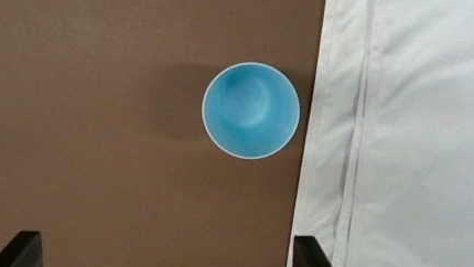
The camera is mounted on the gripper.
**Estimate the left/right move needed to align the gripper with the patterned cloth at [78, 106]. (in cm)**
can't see any patterned cloth

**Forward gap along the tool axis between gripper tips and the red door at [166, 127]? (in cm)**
not found

**Locate the cloth with one point.**
[434, 132]

